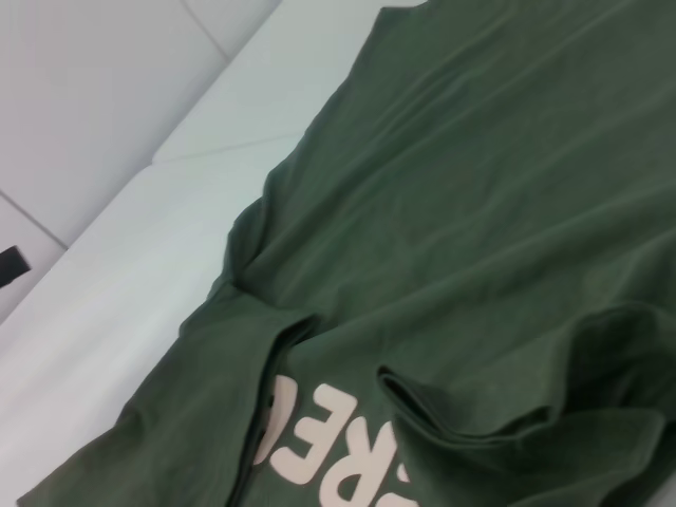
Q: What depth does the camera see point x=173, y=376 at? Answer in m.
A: The depth is 0.431m.
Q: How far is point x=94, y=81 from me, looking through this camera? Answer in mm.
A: 905mm from the camera.
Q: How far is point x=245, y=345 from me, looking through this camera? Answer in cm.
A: Approximately 40.1cm.
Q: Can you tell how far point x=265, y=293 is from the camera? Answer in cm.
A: That's 47.3cm.
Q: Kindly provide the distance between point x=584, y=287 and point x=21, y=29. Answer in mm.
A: About 814mm.
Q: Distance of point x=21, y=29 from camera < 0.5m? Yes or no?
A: No.
